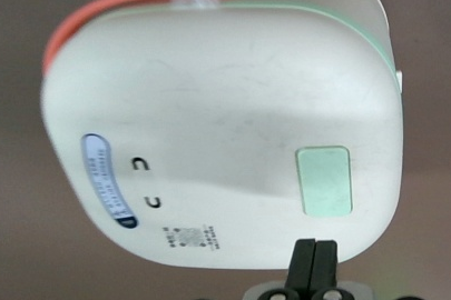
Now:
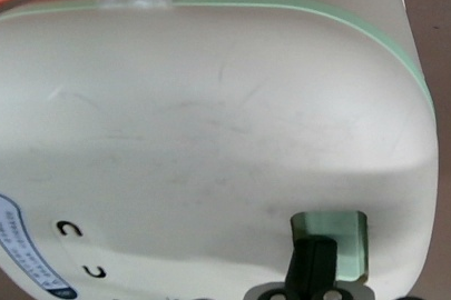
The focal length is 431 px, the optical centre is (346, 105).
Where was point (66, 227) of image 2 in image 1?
[138, 162]
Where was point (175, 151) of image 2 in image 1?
[219, 99]
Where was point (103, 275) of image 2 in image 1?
[158, 205]
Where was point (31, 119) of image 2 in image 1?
[127, 78]
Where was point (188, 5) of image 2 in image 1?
[230, 5]
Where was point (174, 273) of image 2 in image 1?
[211, 201]
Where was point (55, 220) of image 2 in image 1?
[131, 156]
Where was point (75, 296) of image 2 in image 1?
[135, 224]
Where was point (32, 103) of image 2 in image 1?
[129, 67]
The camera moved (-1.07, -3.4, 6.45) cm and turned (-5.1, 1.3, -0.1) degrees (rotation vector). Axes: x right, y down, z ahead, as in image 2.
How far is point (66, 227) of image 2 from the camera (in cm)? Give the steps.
Match in image 1: (138, 162)
Lens distortion: small
Corrected for the turn = (138, 162) rotated by (5.1, -1.3, 0.1) degrees = (127, 123)
Parallax in y = 123 − 227 = -104 px
Pixels from centre = 123 − 105 = 18 px
Depth = (focal length × move down − pixels from centre × move ahead) ÷ parallax = (431 × (-3.4) − 18 × 6.45) ÷ (-104) = (-1465.4 − 116.1) ÷ (-104) = -1581.5 ÷ (-104) = 15.2 cm
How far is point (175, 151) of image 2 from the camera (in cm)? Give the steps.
Match in image 1: (219, 99)
Lens distortion: small
Corrected for the turn = (219, 99) rotated by (5.1, -1.3, 0.1) degrees = (208, 60)
Parallax in y = 60 − 151 = -91 px
Pixels from centre = 60 − 105 = -45 px
Depth = (focal length × move down − pixels from centre × move ahead) ÷ parallax = (431 × (-3.4) − (-45) × 6.45) ÷ (-91) = (-1465.4 − (-290.25)) ÷ (-91) = -1175.15 ÷ (-91) = 12.9 cm
